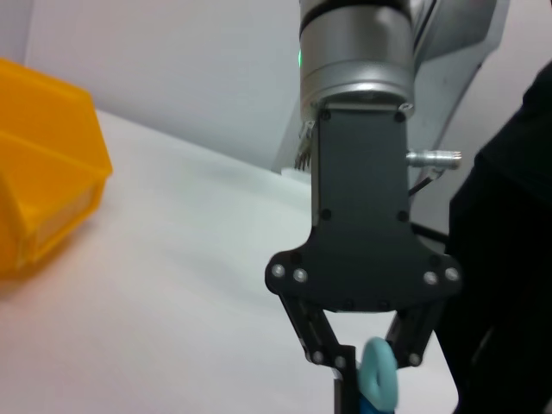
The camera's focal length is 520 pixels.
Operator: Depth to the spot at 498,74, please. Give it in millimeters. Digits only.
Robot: 2200
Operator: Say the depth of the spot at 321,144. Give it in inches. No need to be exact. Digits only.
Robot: 9
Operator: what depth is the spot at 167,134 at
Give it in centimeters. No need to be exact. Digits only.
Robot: 83
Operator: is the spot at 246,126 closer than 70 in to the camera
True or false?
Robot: True
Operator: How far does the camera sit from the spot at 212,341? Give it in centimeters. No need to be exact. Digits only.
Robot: 41
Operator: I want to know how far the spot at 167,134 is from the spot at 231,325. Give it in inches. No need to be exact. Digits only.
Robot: 18
